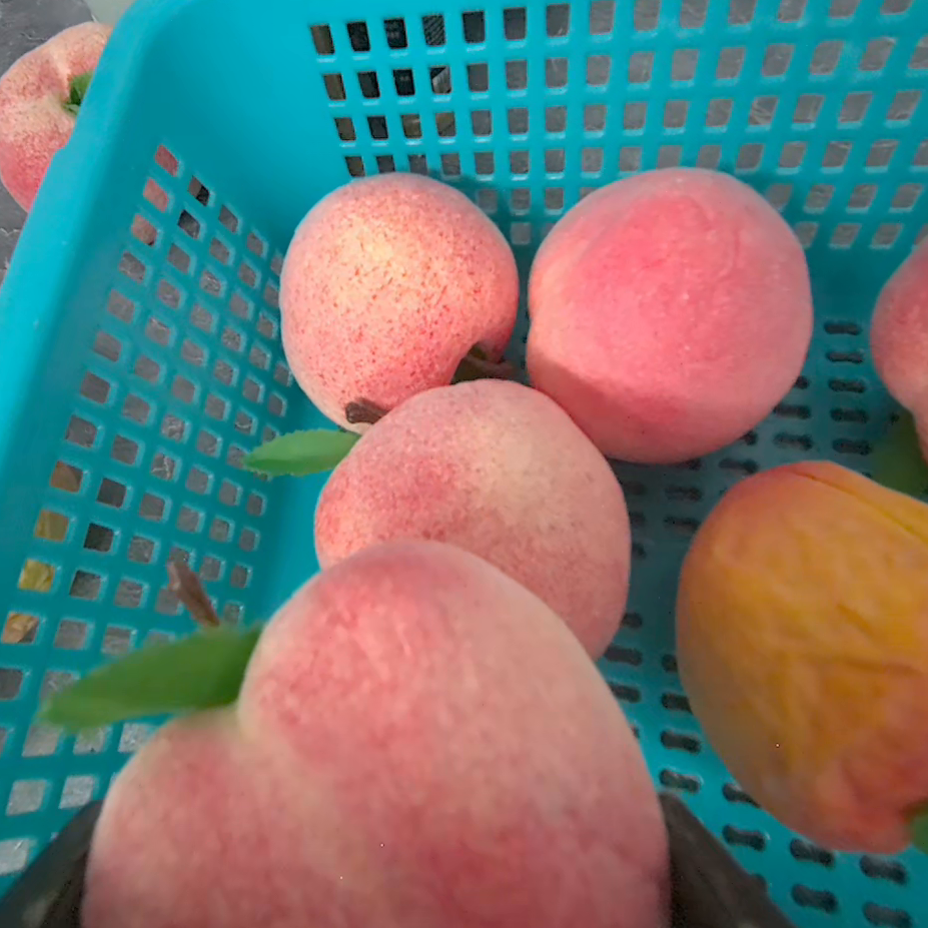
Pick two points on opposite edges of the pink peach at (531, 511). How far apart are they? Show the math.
Real size ~ 6.5 cm
Endpoints: (350, 452), (630, 544)
Apparent size = sqrt((630 - 350)**2 + (544 - 452)**2) = 295 px
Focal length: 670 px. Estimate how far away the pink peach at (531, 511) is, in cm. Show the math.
Depth = focal length * real size / apparent size = 670 * 6.5 / 295 = 14.8 cm
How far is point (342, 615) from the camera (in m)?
0.083
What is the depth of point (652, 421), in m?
0.162
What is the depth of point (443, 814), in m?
0.070
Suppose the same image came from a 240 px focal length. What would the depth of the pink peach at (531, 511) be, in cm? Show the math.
Depth = focal length * real size / apparent size = 240 * 6.5 / 295 = 5.3 cm
